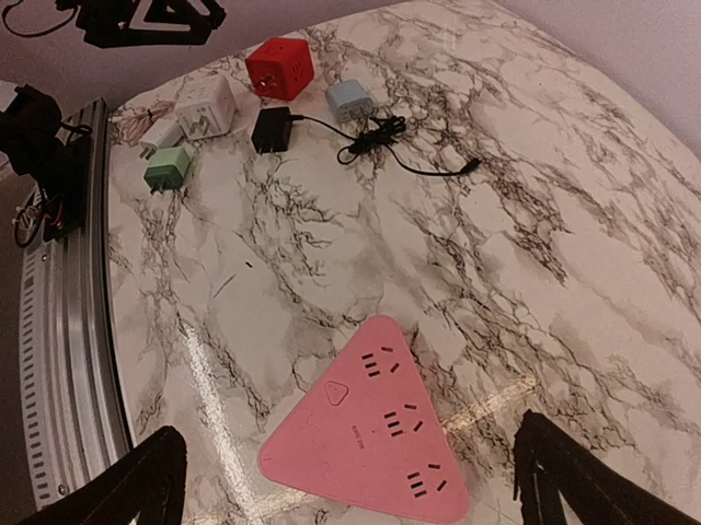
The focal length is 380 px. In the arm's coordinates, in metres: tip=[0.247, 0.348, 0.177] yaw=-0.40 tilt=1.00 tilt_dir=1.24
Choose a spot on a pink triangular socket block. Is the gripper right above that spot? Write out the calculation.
Pink triangular socket block: pixel (362, 443)
Spot straight below the gripper: (369, 458)
Offset right in the picture ≈ -0.004 m
Offset up in the picture ≈ 0.010 m
Picture right, in the arm's axes = (cos(yaw), sin(yaw)) = (cos(-0.40), sin(-0.40)) = (0.921, -0.389)
Picture up, in the arm's axes = (-sin(yaw), cos(yaw)) = (0.389, 0.921)
Move = offset right × picture right + offset up × picture up = -0.004 × (0.921, -0.389) + 0.010 × (0.389, 0.921) = (0.000, 0.011) m
Target = tip + move = (0.247, 0.348) + (0.000, 0.011) = (0.247, 0.359) m
Length of the move = √(0.000² + 0.011²) = 0.011 m
Lined up (within 0.02 m)? 0.011 < 0.02, so yes
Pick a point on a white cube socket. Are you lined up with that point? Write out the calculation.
White cube socket: pixel (205, 106)
Spot straight below the gripper: (369, 458)
Offset right in the picture ≈ -0.166 m
Offset up in the picture ≈ 0.346 m
Picture right, in the arm's axes = (cos(yaw), sin(yaw)) = (cos(-0.40), sin(-0.40)) = (0.921, -0.389)
Picture up, in the arm's axes = (-sin(yaw), cos(yaw)) = (0.389, 0.921)
Move = offset right × picture right + offset up × picture up = -0.166 × (0.921, -0.389) + 0.346 × (0.389, 0.921) = (-0.018, 0.383) m
Target = tip + move = (0.247, 0.348) + (-0.018, 0.383) = (0.229, 0.731) m
Length of the move = √((-0.018)² + 0.383²) = 0.383 m
Lined up (within 0.02 m)? 0.383 ≥ 0.02, so no
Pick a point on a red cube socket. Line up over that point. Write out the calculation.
Red cube socket: pixel (280, 70)
Spot straight below the gripper: (369, 458)
Offset right in the picture ≈ -0.081 m
Offset up in the picture ≈ 0.396 m
Picture right, in the arm's axes = (cos(yaw), sin(yaw)) = (cos(-0.40), sin(-0.40)) = (0.921, -0.389)
Picture up, in the arm's axes = (-sin(yaw), cos(yaw)) = (0.389, 0.921)
Move = offset right × picture right + offset up × picture up = -0.081 × (0.921, -0.389) + 0.396 × (0.389, 0.921) = (0.079, 0.396) m
Target = tip + move = (0.247, 0.348) + (0.079, 0.396) = (0.326, 0.744) m
Length of the move = √(0.079² + 0.396²) = 0.404 m
Lined up to begin with (within 0.02 m)? 0.404 ≥ 0.02, so no
